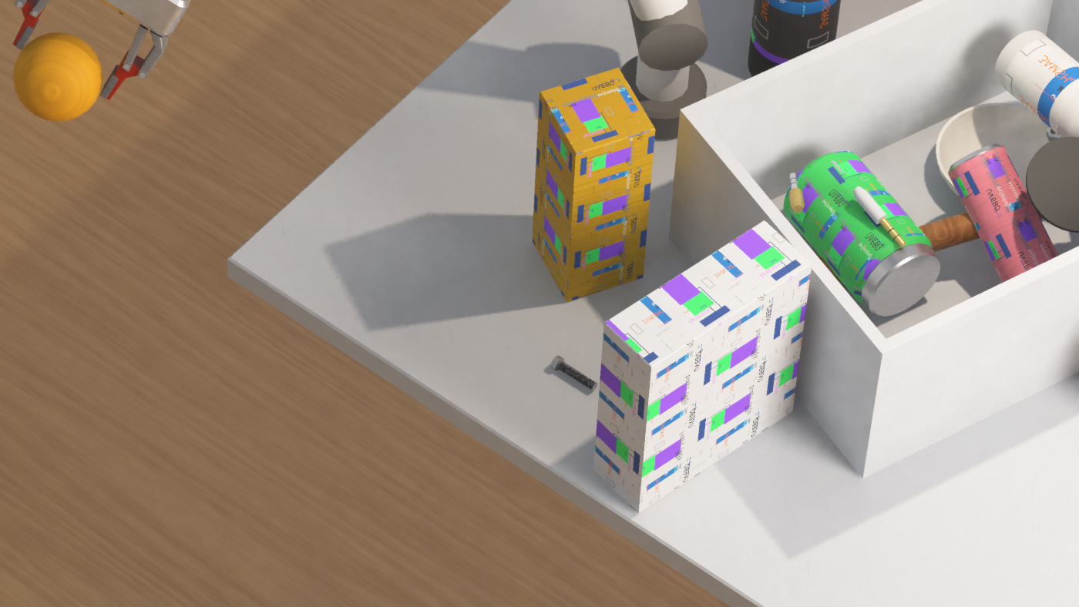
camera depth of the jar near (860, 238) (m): 3.6
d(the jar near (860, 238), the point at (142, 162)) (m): 1.5
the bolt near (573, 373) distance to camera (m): 3.6
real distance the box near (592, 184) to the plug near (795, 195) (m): 0.2
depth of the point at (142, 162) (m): 4.9
